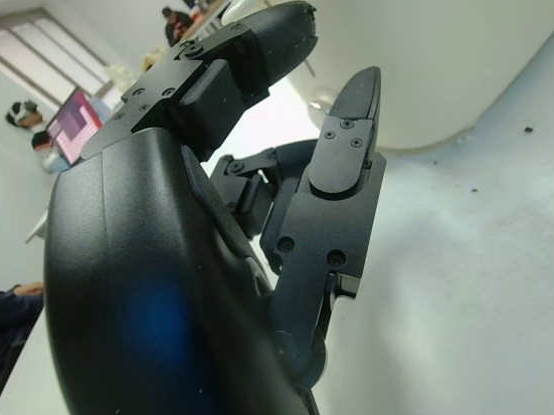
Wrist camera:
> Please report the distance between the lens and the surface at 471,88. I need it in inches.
approximately 5.9 inches
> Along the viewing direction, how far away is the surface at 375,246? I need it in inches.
approximately 6.2 inches
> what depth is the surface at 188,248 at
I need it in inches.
approximately 1.8 inches
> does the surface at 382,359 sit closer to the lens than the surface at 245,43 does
no
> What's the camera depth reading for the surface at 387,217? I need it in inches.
approximately 6.4 inches
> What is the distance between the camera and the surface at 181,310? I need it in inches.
approximately 1.6 inches
